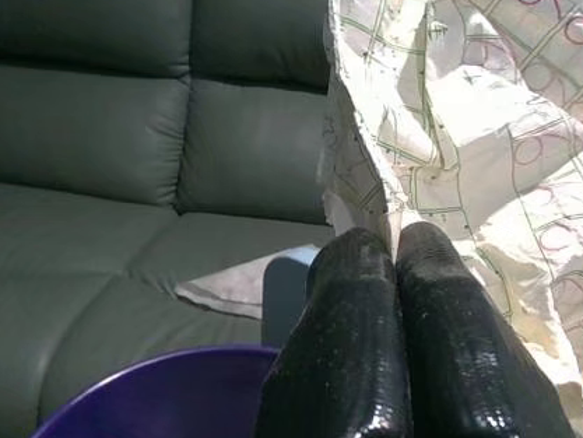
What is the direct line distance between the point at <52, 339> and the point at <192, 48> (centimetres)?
It's about 58.7cm.
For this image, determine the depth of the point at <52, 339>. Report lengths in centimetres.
Its depth is about 72.3cm.
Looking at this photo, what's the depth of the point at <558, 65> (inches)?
It's about 5.9in away.
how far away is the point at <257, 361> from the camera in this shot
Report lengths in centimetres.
It's 47.8cm away.
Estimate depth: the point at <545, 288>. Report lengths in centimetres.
Roughly 12.7cm.
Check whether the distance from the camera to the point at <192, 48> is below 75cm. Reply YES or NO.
NO
